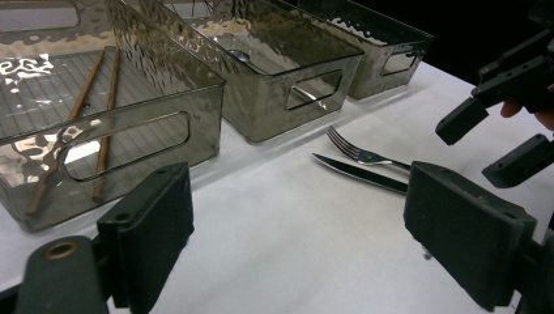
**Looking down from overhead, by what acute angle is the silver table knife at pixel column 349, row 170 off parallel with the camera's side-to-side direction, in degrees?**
17 degrees

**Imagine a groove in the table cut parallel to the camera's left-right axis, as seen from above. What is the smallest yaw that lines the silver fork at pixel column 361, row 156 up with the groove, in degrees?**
34 degrees

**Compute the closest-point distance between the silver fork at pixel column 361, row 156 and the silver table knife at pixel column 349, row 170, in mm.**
14 mm

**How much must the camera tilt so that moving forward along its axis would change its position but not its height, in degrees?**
41 degrees

